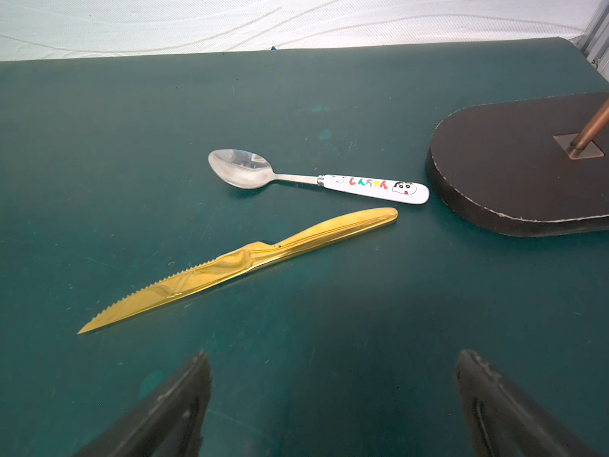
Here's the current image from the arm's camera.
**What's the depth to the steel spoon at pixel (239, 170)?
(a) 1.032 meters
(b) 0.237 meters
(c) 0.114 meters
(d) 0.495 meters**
(b)

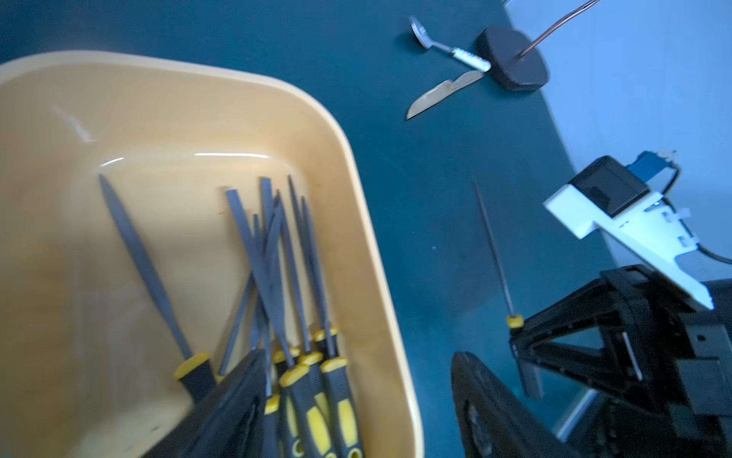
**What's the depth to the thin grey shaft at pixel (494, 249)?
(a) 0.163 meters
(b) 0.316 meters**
(b)

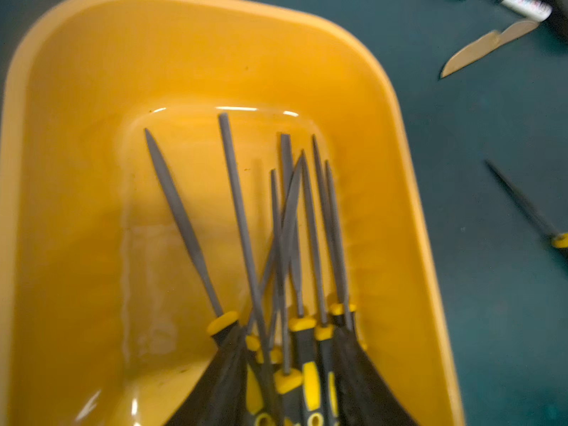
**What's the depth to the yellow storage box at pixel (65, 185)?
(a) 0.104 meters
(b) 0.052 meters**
(a)

